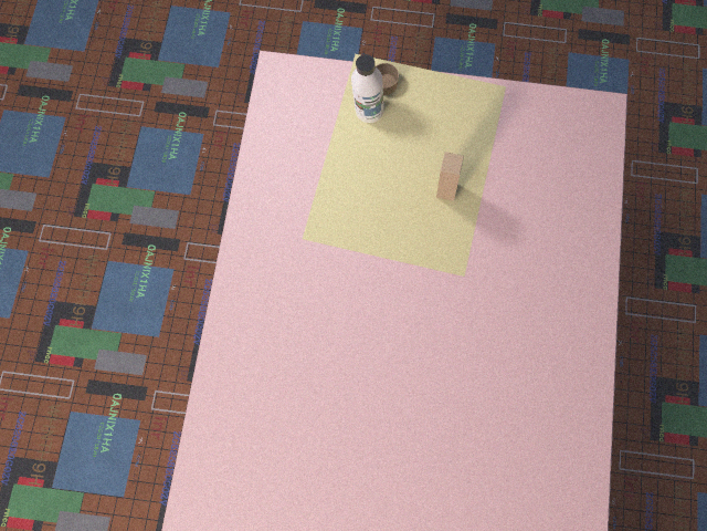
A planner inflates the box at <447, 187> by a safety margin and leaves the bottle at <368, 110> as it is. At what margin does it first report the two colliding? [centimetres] 15.5
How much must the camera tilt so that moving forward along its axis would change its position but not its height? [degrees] 75
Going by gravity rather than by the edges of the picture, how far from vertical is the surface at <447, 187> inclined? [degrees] 0
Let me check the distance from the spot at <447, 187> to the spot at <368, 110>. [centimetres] 19.4
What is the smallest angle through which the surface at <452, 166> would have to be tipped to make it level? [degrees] 1
